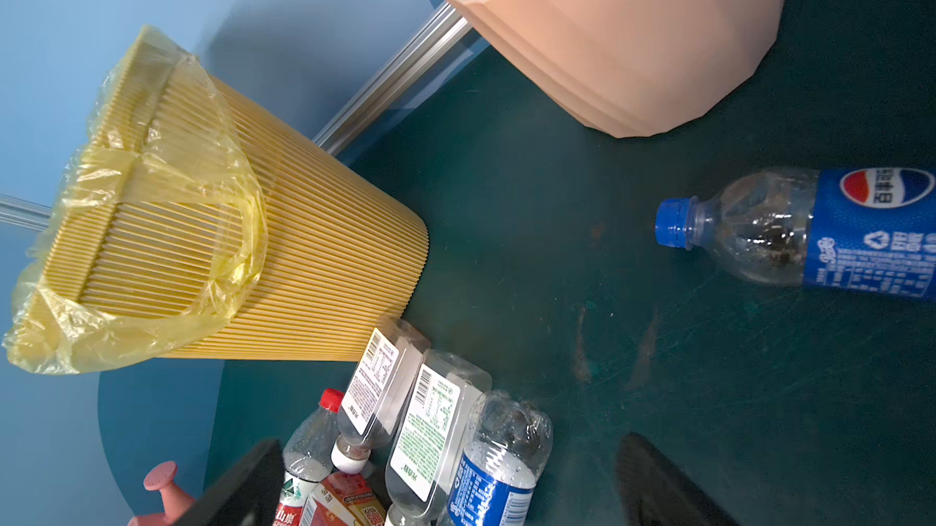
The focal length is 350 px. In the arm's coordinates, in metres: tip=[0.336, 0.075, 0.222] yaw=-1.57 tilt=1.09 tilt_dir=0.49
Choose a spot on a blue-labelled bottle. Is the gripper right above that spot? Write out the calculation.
Blue-labelled bottle: pixel (795, 225)
Where the gripper would land: (641, 435)
Error right in the picture ≈ 0.104 m
Error up in the picture ≈ 0.088 m
Picture right, in the arm's axes = (cos(yaw), sin(yaw)) = (cos(-1.57), sin(-1.57)) = (0.001, -1.000)
Picture up, in the arm's axes = (-sin(yaw), cos(yaw)) = (1.000, 0.001)
Move = error right · picture right + error up · picture up = 0.104 · (0.001, -1.000) + 0.088 · (1.000, 0.001) = (0.088, -0.104) m
Target = tip + move = (0.336, 0.075) + (0.088, -0.104) = (0.424, -0.029) m
Distance to move = √(0.088² + (-0.104)²) = 0.136 m
Lined up (within 0.02 m)? 0.136 ≥ 0.02, so no
